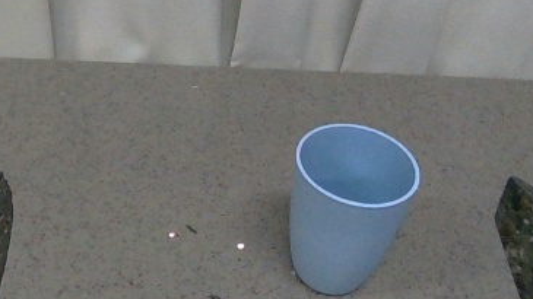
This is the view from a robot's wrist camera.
Prompt: What's the range from the camera to the blue cup near (352, 204)?
Response: 337 millimetres.

Prompt: Does the blue cup near (352, 204) surpass 88 millimetres in width?
Response: No.

Prompt: The blue cup near (352, 204), length end to end?
Response: 116 millimetres.

